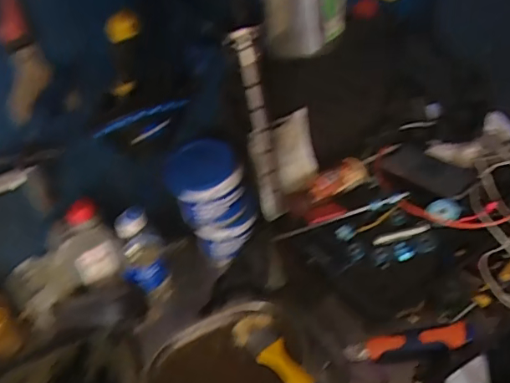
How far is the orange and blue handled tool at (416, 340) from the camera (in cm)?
62.5
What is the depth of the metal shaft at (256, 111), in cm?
70.1
